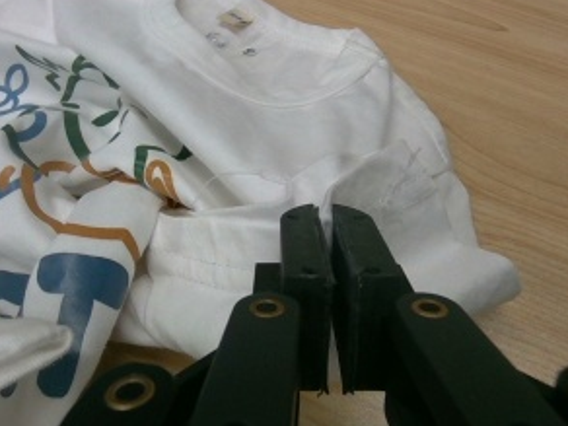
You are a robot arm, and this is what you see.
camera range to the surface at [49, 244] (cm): 11.0
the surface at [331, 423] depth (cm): 13.3
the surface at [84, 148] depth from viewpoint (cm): 15.1
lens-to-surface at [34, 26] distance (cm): 19.8
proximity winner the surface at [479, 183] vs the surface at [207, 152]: surface at [207, 152]
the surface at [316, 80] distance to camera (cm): 16.6
